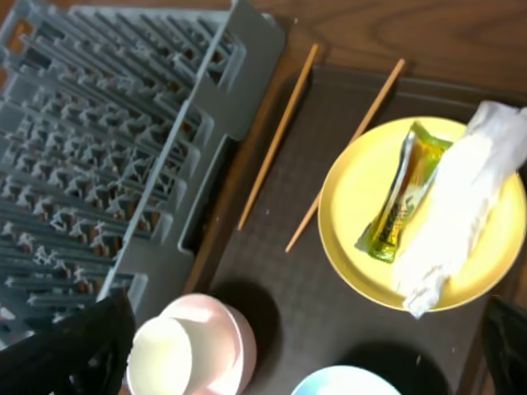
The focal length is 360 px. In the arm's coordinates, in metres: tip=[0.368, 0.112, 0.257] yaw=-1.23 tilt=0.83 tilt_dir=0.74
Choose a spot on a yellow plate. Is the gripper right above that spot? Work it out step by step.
Yellow plate: pixel (361, 175)
Going straight down, the gripper lands at: (415, 317)
Error right in the picture ≈ -0.040 m
Error up in the picture ≈ 0.141 m
Picture right, in the arm's axes = (cos(yaw), sin(yaw)) = (cos(-1.23), sin(-1.23)) = (0.334, -0.942)
Picture up, in the arm's axes = (-sin(yaw), cos(yaw)) = (0.942, 0.334)
Move = error right × picture right + error up × picture up = -0.040 × (0.334, -0.942) + 0.141 × (0.942, 0.334) = (0.119, 0.085) m
New position = tip + move = (0.368, 0.112) + (0.119, 0.085) = (0.487, 0.197) m
Distance to move = √(0.119² + 0.085²) = 0.146 m
Lined up (within 0.02 m)? 0.146 ≥ 0.02, so no
